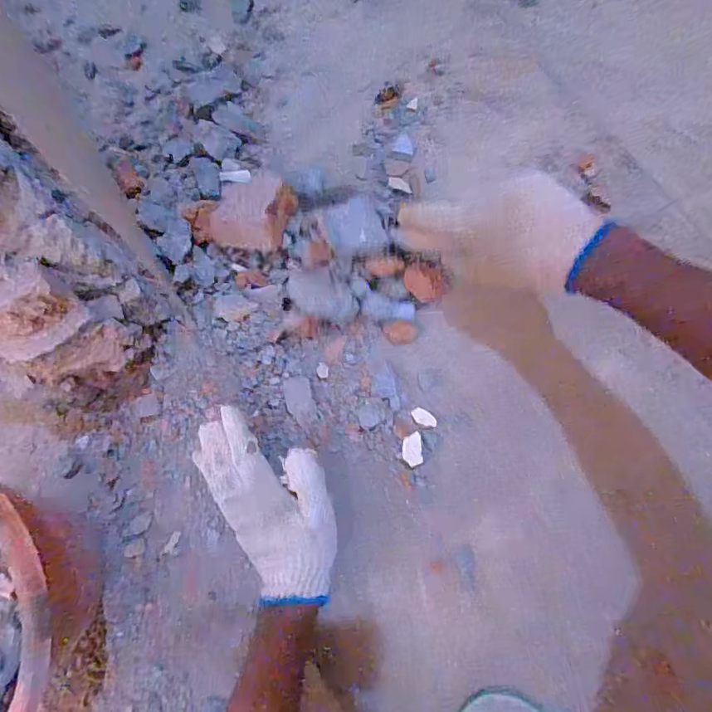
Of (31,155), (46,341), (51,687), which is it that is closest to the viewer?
(31,155)

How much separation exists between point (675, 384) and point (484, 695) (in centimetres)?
35.1

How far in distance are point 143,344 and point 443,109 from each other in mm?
435

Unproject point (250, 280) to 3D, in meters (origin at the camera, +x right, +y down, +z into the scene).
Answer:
(-0.108, -0.077, 0.504)

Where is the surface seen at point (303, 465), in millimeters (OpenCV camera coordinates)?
(-47, 98, 441)

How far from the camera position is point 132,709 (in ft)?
1.525

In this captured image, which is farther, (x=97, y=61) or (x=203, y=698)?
(x=97, y=61)

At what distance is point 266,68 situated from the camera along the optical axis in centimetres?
60.5

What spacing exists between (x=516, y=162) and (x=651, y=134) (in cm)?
15.9

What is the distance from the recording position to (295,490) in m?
0.438

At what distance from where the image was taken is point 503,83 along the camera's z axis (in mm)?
591

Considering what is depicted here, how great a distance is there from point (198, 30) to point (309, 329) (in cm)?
42.4

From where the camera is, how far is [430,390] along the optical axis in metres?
0.522

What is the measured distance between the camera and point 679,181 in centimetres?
56.5

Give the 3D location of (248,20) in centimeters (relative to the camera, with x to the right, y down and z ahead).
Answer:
(-13.5, -42.2, 62.1)

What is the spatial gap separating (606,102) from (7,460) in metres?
0.777

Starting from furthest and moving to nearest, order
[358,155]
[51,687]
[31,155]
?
[358,155] → [51,687] → [31,155]

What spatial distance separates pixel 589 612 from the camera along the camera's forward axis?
1.543ft

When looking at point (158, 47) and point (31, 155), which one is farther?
point (158, 47)

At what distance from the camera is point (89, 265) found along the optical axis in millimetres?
358

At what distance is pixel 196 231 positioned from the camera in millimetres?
502

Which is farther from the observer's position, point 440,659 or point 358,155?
point 358,155

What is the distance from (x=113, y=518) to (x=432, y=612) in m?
0.332
